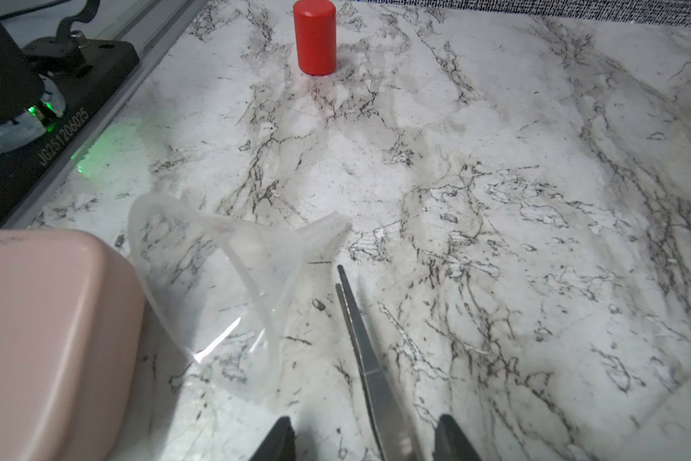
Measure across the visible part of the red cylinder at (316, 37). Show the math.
Real size ~ 2.7 cm
Opposite edges: (296, 37), (335, 37)
Size in the image = 335 - 296 = 39 px
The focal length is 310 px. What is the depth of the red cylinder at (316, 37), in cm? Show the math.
Distance = focal length * real size / size in the image = 310 * 2.7 / 39 = 21.5 cm
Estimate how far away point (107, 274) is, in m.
0.09
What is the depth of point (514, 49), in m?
0.28
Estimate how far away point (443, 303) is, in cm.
13.0
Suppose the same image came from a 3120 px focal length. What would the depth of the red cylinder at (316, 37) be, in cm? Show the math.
Distance = focal length * real size / size in the image = 3120 * 2.7 / 39 = 216.0 cm
